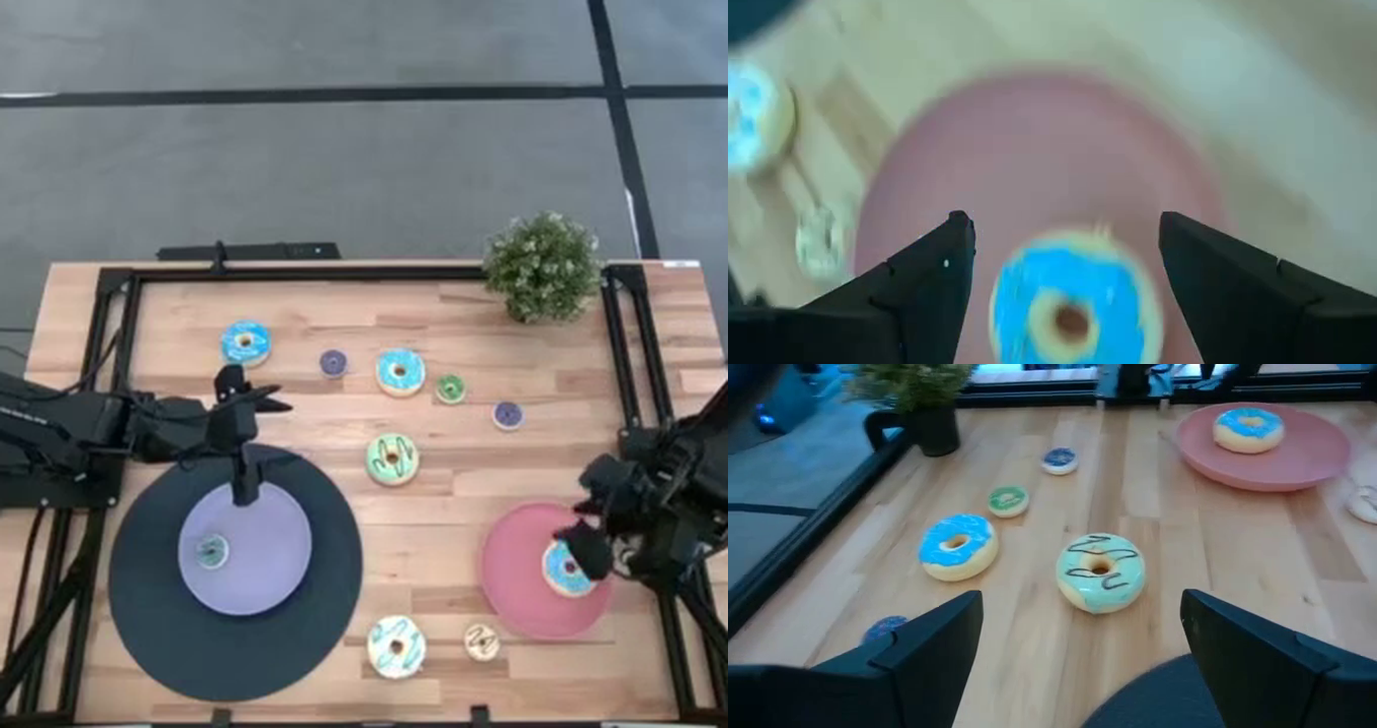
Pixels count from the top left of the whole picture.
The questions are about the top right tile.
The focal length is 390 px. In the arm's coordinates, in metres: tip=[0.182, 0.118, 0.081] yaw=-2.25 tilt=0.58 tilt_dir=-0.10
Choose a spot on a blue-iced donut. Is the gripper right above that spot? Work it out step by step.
Blue-iced donut: at (1072, 315)
Going straight down, the gripper lands at: (1114, 217)
Error right in the image ≈ -0.012 m
Error up in the image ≈ -0.039 m
Image right, in the arm's axes = (cos(yaw), sin(yaw)) = (cos(-2.25), sin(-2.25)) = (-0.628, -0.778)
Image up, in the arm's axes = (-sin(yaw), cos(yaw)) = (0.778, -0.628)
Move = error right * image right + error up * image up = -0.012 * (-0.628, -0.778) + (-0.039) * (0.778, -0.628) = (-0.023, 0.034) m
Goal = tip + move = (0.182, 0.118) + (-0.023, 0.034) = (0.159, 0.152) m
Distance to move = sqrt((-0.023)^2 + 0.034^2) = 0.041 m
Lined up (within 0.02 m)? 0.041 >= 0.02, so no
